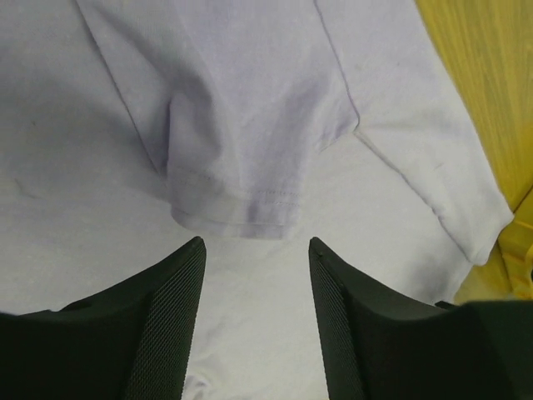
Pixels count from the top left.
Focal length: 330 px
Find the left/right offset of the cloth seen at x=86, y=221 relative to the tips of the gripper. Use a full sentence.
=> The side offset from the fingertips to the cloth seen at x=86, y=221 works out to 9.3 cm to the left.
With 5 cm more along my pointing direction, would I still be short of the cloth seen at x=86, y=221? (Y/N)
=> N
